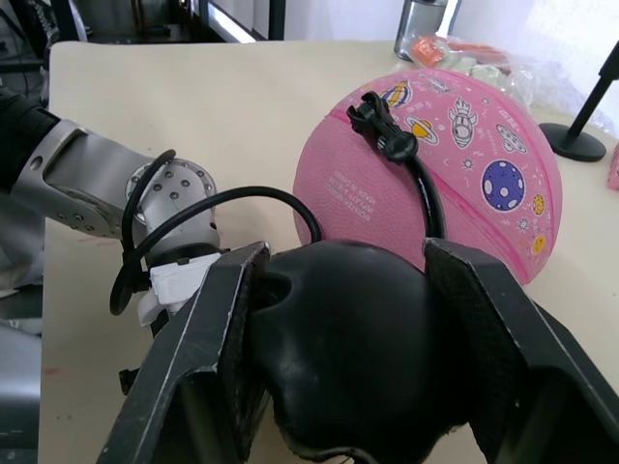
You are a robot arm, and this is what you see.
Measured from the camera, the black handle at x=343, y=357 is 6 cm away.
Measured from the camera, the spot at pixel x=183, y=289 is 18 cm away.
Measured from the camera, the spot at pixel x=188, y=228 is 22 cm away.
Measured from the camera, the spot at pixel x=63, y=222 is 24 cm away.
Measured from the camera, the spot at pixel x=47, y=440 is 20 cm away.
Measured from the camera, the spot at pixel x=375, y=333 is 7 cm away.
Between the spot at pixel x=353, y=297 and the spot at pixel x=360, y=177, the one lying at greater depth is the spot at pixel x=360, y=177.
